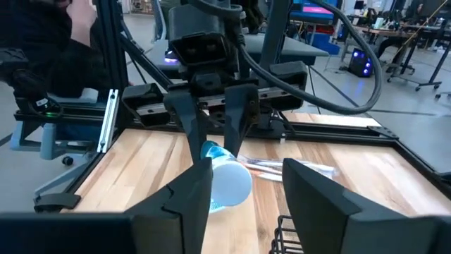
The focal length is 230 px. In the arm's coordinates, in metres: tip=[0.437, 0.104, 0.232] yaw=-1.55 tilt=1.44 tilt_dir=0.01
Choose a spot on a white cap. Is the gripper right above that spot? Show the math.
White cap: at (232, 178)
Going straight down, the gripper lands at: (243, 193)
Offset right in the image ≈ -0.006 m
Offset up in the image ≈ 0.001 m
Image right, in the arm's axes = (cos(yaw), sin(yaw)) = (cos(-1.55), sin(-1.55)) = (0.021, -1.000)
Image up, in the arm's axes = (-sin(yaw), cos(yaw)) = (1.000, 0.021)
Move = offset right × image right + offset up × image up = -0.006 × (0.021, -1.000) + 0.001 × (1.000, 0.021) = (0.001, 0.006) m
New position = tip + move = (0.437, 0.104) + (0.001, 0.006) = (0.438, 0.110) m
Length of the move = √(0.001² + 0.006²) = 0.006 m
Lined up (within 0.02 m)? 0.006 < 0.02, so yes
